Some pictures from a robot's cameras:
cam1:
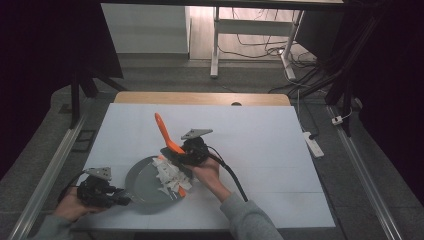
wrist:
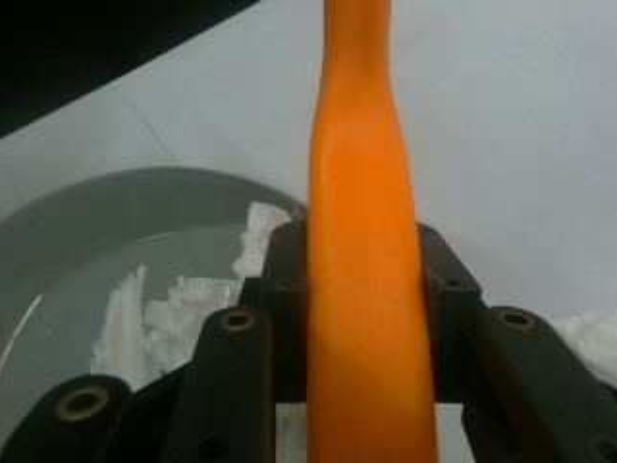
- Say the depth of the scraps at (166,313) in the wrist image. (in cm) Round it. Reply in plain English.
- Roughly 19 cm from the viewpoint.
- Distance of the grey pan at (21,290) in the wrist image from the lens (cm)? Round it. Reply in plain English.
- Roughly 20 cm.
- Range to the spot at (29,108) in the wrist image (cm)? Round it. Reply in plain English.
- Close to 33 cm.
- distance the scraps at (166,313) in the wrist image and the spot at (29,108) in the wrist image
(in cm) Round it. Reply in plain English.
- Roughly 25 cm in a straight line.
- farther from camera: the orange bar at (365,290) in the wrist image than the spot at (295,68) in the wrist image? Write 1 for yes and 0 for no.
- 0
